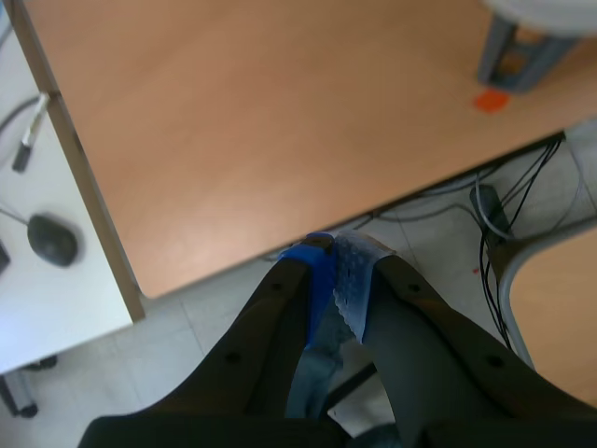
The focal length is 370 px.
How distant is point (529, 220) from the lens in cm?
98.5

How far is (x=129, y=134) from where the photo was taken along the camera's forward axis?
481mm

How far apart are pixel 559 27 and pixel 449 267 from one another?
0.97 m

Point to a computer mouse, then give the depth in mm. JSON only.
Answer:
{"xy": [51, 239], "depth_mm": 529}

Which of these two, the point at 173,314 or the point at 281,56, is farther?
the point at 173,314

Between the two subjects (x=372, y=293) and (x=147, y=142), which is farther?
(x=147, y=142)

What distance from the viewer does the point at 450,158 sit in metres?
0.35

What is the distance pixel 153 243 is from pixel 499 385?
0.49 metres

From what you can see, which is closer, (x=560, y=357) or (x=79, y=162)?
(x=560, y=357)

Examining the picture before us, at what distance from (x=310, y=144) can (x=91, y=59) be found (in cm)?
33.5

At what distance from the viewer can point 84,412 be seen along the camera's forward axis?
67.47 inches

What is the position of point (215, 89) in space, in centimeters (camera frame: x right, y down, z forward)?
(-9.9, -16.5, 42.3)

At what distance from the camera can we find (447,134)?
1.128ft

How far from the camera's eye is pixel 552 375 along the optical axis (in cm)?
33.1

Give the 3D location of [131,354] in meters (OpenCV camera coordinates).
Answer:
(-0.720, 0.521, 1.540)

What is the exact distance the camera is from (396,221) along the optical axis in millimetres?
1053

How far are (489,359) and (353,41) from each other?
36.4cm

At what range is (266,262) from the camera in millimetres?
1223
